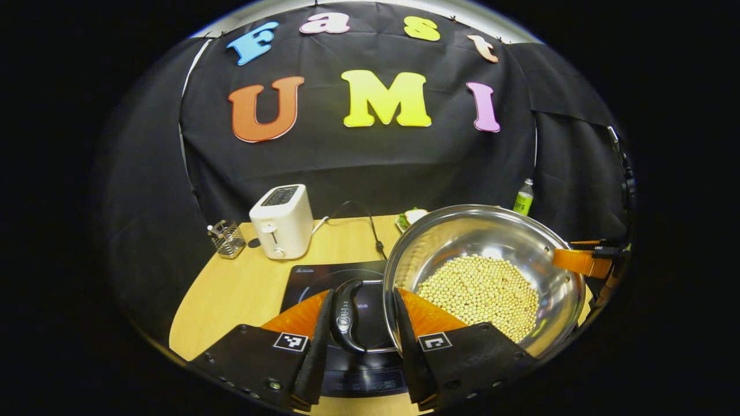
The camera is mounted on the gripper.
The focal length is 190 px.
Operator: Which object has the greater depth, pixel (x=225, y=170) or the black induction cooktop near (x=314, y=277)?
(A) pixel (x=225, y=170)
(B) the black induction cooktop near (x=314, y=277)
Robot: (A) pixel (x=225, y=170)
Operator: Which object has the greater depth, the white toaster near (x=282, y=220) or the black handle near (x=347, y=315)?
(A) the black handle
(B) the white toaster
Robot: (B) the white toaster
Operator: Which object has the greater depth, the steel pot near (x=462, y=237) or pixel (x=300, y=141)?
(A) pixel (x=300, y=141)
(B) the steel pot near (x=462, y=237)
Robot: (A) pixel (x=300, y=141)
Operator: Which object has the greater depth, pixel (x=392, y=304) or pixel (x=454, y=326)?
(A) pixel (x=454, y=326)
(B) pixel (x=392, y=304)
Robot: (B) pixel (x=392, y=304)
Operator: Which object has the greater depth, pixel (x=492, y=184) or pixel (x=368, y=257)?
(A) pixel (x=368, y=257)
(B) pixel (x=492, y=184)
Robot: (B) pixel (x=492, y=184)
